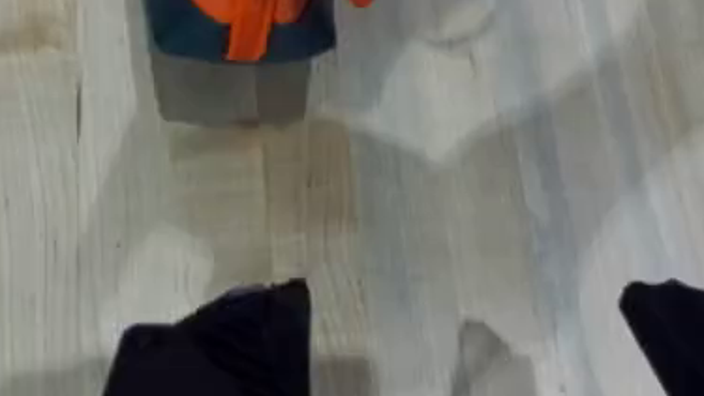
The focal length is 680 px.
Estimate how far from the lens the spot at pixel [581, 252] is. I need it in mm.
363 mm
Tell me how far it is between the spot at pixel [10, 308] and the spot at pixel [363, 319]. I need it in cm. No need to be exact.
17 cm
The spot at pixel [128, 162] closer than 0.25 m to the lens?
no
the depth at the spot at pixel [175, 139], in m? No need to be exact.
0.35 m
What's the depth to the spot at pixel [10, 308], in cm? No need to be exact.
31 cm
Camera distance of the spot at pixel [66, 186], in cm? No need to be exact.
33 cm
